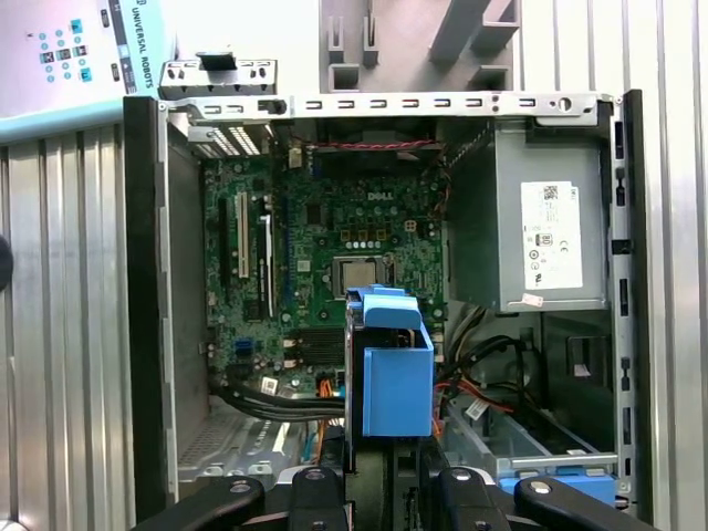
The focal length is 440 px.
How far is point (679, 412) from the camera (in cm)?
48.1
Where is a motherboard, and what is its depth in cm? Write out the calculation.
Position in the image: (301, 229)
Opposite edges: (206, 273), (443, 267)
Size in pixels = √((443 − 206)² + (273 − 267)²) = 237 px
Physical size ≈ 24.3 cm
Distance = focal length × physical size / size in pixels = 440 × 24.3 / 237 = 45.1 cm
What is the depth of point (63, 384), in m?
0.458
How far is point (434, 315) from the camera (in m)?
0.454
